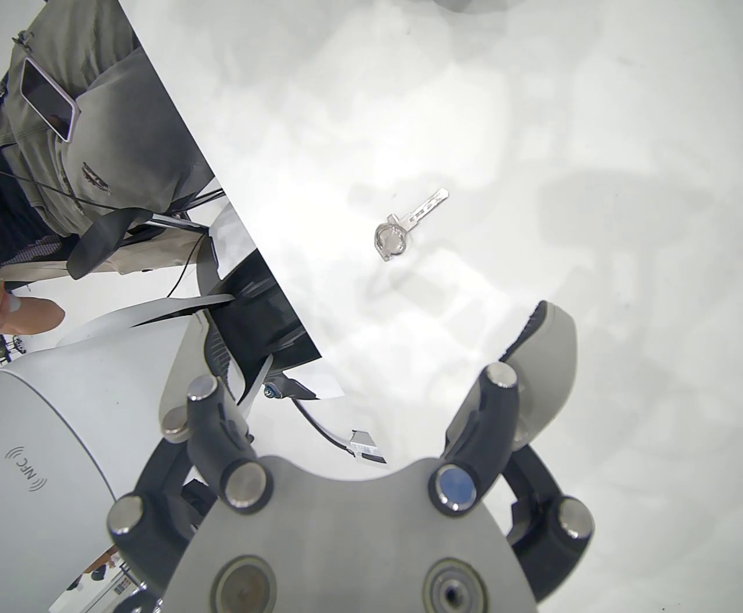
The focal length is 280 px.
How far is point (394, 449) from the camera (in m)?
0.298
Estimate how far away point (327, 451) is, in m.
1.548
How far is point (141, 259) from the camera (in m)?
0.695
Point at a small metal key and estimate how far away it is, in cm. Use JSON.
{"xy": [390, 235], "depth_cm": 20.8}
